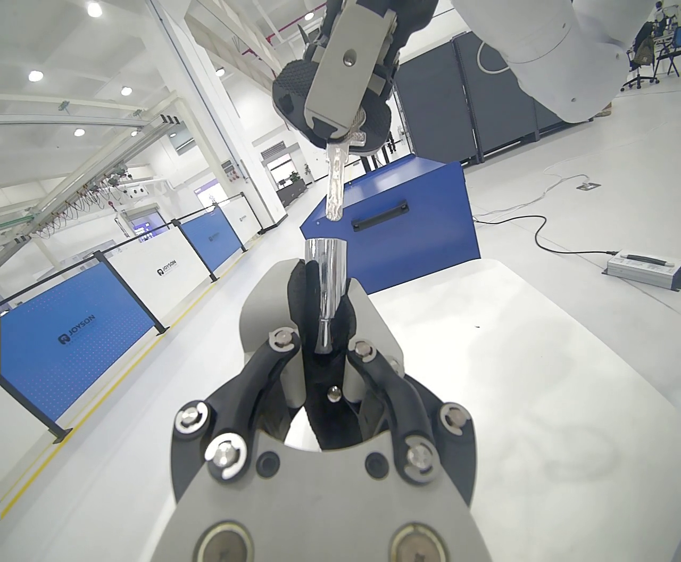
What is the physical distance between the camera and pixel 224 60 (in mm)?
4993

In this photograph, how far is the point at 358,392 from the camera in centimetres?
8.3

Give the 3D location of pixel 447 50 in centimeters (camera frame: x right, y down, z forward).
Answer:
(147.7, -285.4, 290.3)

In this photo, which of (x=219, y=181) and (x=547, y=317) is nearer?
(x=547, y=317)

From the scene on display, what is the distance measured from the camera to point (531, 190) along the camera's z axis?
7.107 feet

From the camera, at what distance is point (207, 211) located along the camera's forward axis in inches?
188.42

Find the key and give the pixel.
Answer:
(336, 187)

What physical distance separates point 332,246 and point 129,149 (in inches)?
270.26

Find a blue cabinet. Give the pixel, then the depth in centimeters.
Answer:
[395,212], 59.7 centimeters

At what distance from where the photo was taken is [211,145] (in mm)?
4955

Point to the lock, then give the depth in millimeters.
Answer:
(324, 277), 106 millimeters

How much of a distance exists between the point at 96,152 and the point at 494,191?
22.700 ft

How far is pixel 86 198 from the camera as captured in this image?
4.782 m

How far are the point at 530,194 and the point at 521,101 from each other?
78.86 inches

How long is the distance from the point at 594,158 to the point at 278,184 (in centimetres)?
655.2

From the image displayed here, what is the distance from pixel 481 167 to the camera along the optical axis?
3362mm

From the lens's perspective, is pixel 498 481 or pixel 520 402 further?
pixel 520 402

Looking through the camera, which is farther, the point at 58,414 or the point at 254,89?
the point at 254,89

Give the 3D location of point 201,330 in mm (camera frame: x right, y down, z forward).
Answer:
(-1311, 477, 2676)

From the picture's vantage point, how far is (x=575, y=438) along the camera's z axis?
0.231 m
